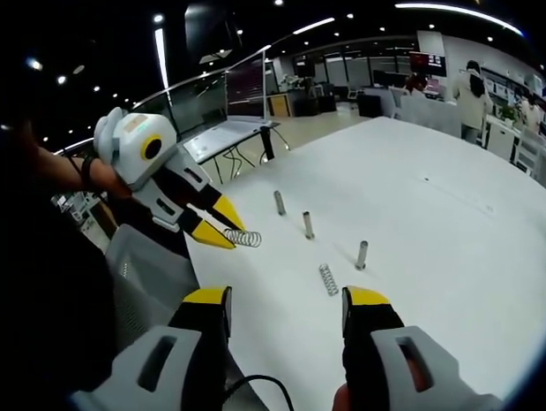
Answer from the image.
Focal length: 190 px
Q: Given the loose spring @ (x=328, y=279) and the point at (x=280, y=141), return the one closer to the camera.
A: The loose spring @ (x=328, y=279).
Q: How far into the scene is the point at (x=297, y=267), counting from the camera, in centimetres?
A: 29.8cm.
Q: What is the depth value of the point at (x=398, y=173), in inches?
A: 17.1in.
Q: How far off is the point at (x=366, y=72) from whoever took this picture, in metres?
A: 3.841m.
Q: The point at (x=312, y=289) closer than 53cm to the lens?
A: Yes.
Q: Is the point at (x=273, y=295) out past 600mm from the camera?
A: No.
